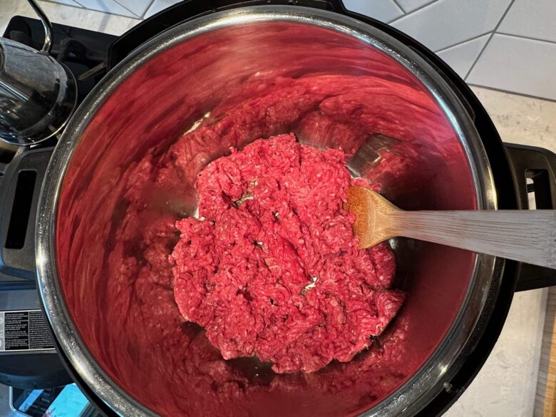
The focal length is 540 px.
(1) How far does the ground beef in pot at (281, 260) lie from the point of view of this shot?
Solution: Somewhere near 36.9cm.
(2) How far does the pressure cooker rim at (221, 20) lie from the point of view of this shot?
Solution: Somewhere near 29.8cm.
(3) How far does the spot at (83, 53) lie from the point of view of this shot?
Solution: Somewhere near 36.9cm.
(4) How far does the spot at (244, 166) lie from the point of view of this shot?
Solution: Somewhere near 38.6cm.
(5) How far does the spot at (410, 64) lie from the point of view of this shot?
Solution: Somewhere near 28.7cm.
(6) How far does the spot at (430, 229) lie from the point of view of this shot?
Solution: Somewhere near 28.6cm.
